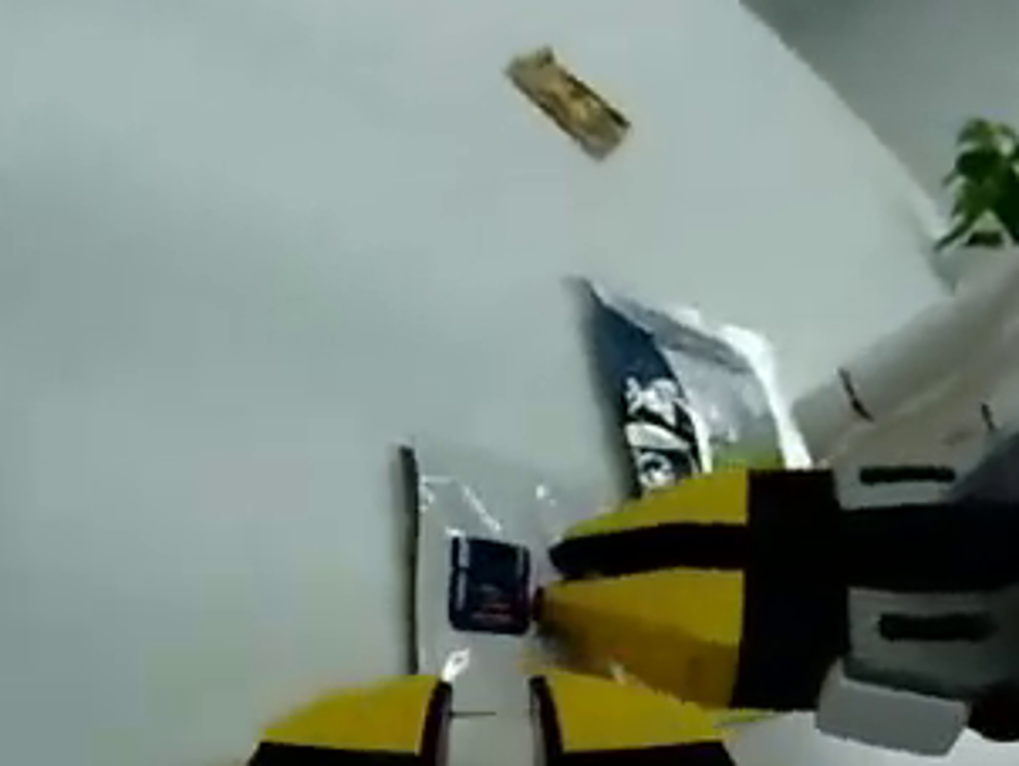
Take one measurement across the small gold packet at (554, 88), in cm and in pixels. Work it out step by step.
Physical span ≈ 6.2 cm
Edge pixels: (520, 57), (615, 143)
Span in the image = √((615 − 520)² + (143 − 57)²) = 128 px
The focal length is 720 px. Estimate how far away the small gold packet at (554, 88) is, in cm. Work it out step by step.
Depth = focal length × physical span / span in the image = 720 × 6.2 / 128 = 34.9 cm
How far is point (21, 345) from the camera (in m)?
0.118
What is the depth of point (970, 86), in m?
2.207
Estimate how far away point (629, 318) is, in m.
0.249
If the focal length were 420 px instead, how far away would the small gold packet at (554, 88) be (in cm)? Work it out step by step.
Depth = focal length × physical span / span in the image = 420 × 6.2 / 128 = 20.3 cm
